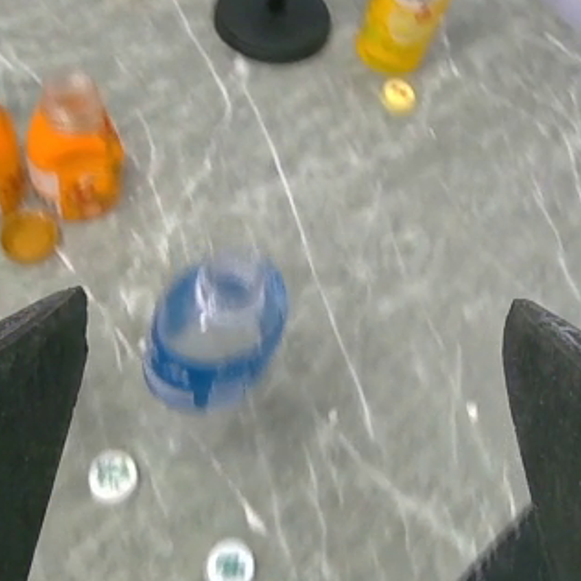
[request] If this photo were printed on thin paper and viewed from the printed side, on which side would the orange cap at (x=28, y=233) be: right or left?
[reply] left
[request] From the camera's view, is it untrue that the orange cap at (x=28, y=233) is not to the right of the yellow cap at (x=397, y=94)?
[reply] no
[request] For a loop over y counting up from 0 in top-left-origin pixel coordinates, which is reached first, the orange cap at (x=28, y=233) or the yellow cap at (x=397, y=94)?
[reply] the yellow cap
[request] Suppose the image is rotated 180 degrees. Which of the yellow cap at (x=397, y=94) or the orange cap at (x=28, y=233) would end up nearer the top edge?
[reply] the orange cap
